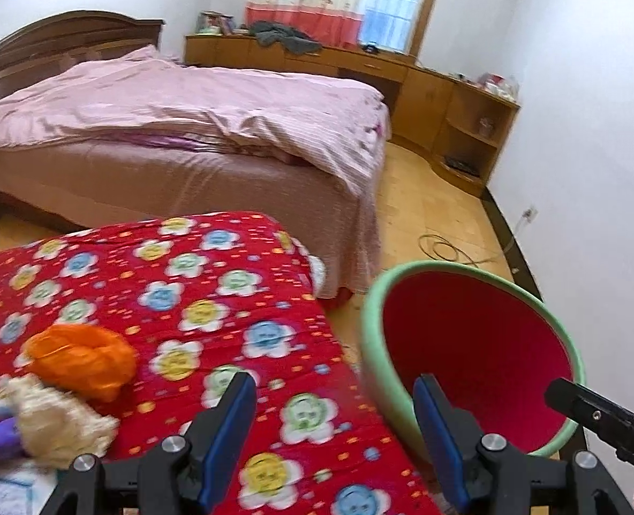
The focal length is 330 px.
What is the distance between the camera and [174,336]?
24.1 centimetres

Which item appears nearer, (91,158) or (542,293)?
(91,158)

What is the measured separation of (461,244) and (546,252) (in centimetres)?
48.7

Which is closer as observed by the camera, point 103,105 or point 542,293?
point 103,105

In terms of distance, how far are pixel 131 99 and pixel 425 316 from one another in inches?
56.23

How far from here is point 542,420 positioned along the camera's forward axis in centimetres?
25.7

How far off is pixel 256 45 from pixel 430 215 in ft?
7.963

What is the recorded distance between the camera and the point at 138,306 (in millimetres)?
259

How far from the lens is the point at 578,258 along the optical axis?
101.5cm

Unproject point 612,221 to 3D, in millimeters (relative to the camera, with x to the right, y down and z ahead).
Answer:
(1069, -174, 836)

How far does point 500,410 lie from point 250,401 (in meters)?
0.396

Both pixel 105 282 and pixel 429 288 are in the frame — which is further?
pixel 429 288

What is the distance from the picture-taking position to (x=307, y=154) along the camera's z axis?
30.93 inches

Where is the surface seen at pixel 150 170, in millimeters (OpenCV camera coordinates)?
(-487, -265, 858)

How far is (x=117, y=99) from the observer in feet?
3.753

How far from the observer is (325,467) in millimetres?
177

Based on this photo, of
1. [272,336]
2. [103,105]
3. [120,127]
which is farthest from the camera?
[103,105]

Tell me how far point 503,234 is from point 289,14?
9.729 ft

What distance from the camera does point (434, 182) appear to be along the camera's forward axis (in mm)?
2361

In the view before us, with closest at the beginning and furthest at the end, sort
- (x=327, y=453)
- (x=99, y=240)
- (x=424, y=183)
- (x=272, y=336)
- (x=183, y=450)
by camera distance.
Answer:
(x=183, y=450) < (x=327, y=453) < (x=272, y=336) < (x=99, y=240) < (x=424, y=183)

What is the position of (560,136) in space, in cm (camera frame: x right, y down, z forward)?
(123.6, -67.5, 128.1)

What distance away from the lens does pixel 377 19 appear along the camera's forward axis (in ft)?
9.112

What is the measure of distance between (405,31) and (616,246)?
10.150 ft
